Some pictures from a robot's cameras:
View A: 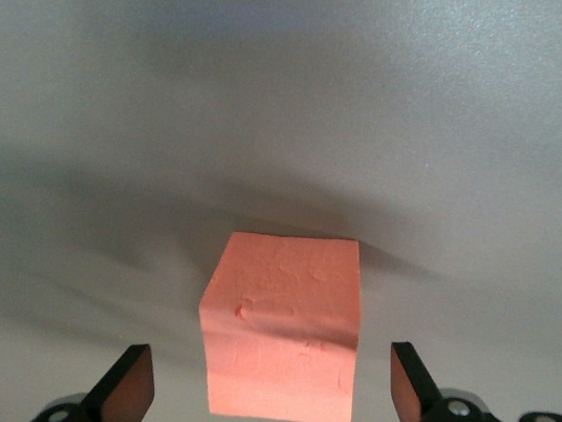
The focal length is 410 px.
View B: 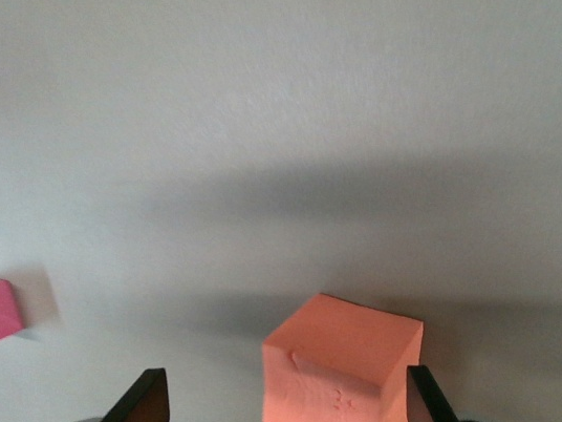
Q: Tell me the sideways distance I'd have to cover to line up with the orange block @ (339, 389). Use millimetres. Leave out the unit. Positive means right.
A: 20
